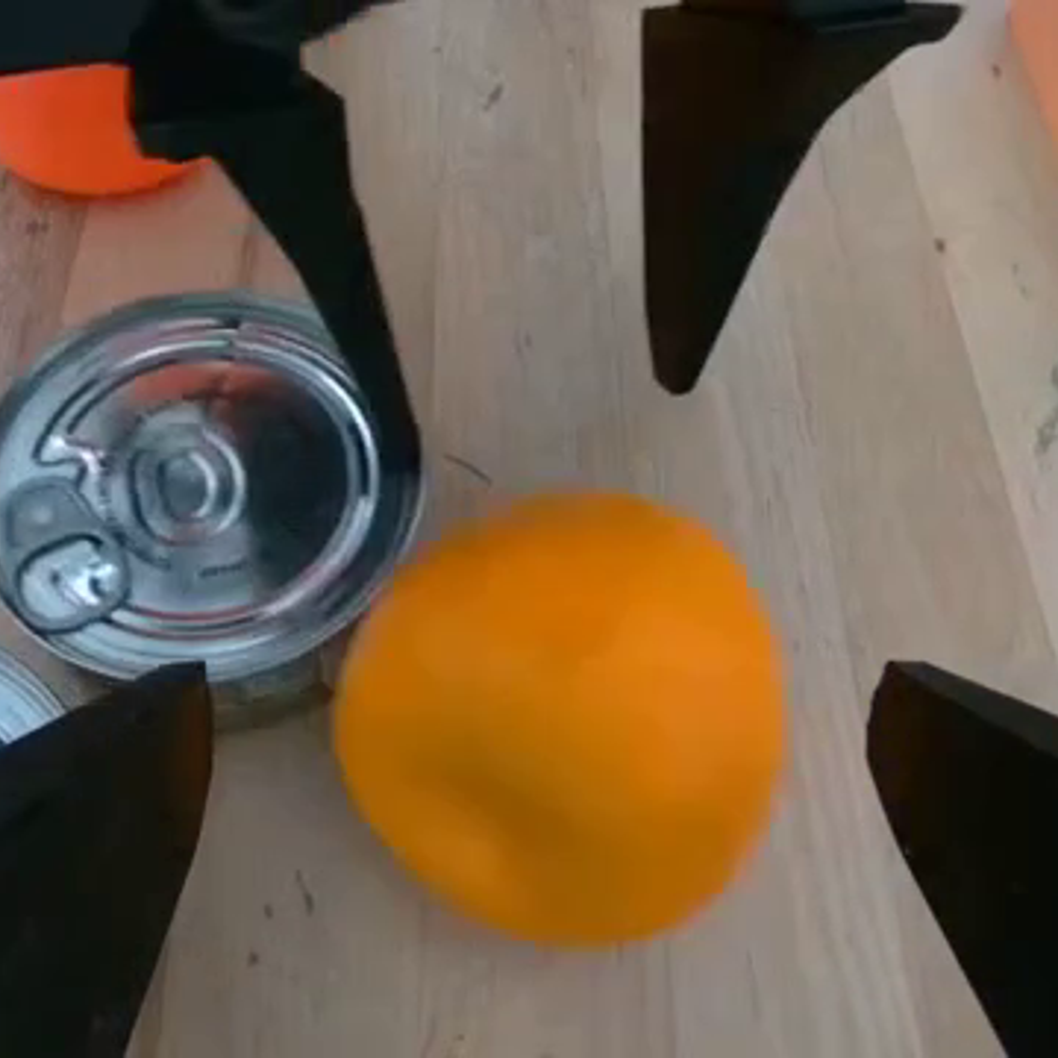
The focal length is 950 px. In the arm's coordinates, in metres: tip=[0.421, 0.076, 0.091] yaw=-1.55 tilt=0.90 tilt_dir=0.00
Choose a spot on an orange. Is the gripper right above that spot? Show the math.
Orange: pixel (562, 721)
Where the gripper would land: (517, 771)
Error right in the picture ≈ 0.006 m
Error up in the picture ≈ 0.006 m
Picture right, in the arm's axes = (cos(yaw), sin(yaw)) = (cos(-1.55), sin(-1.55)) = (0.021, -1.000)
Picture up, in the arm's axes = (-sin(yaw), cos(yaw)) = (1.000, 0.021)
Move = error right * picture right + error up * picture up = 0.006 * (0.021, -1.000) + 0.006 * (1.000, 0.021) = (0.006, -0.006) m
Target = tip + move = (0.421, 0.076) + (0.006, -0.006) = (0.427, 0.070) m
Length of the move = sqrt(0.006^2 + (-0.006)^2) = 0.008 m
Lined up (within 0.02 m)? 0.008 < 0.02, so yes
